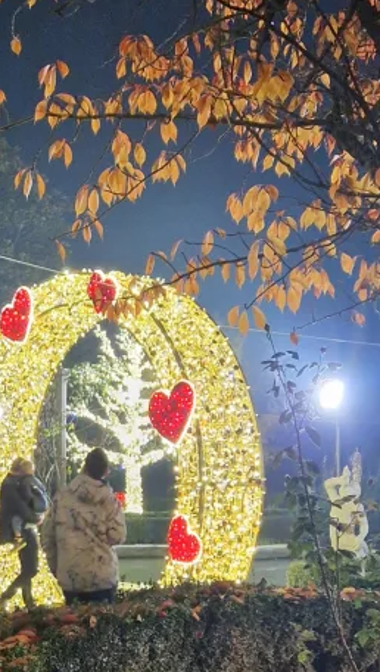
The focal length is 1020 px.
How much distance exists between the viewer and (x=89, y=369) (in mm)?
24320

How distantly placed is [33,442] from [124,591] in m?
3.14

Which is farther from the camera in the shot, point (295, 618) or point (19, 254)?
point (19, 254)

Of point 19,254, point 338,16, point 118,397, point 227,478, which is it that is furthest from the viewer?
point 19,254

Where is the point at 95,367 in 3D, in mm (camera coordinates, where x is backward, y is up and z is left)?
(-24485, -749, 2244)

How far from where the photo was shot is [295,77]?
7.01 m

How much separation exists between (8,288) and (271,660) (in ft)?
76.9

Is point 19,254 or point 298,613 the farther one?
point 19,254

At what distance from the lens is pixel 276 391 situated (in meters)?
6.36

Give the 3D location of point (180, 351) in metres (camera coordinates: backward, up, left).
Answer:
(-10.62, -0.16, 0.09)

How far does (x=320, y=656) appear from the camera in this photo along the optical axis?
25.8 ft

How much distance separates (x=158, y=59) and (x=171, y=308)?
3356 mm

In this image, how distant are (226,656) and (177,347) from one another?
152 inches

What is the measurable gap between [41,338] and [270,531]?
1789cm

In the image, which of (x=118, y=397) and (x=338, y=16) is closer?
(x=338, y=16)

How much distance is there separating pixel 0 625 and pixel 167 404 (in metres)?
4.06

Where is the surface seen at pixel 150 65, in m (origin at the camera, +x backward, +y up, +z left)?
(-7.74, 2.05, 0.29)

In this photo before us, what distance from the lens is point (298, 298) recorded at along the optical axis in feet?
25.6

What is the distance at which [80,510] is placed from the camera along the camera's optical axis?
8.85m

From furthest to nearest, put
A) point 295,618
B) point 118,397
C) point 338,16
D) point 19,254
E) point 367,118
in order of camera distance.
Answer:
point 19,254
point 118,397
point 295,618
point 338,16
point 367,118

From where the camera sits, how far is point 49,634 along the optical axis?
21.6 feet

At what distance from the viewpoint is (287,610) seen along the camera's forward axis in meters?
7.83

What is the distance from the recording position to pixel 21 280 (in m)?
30.5
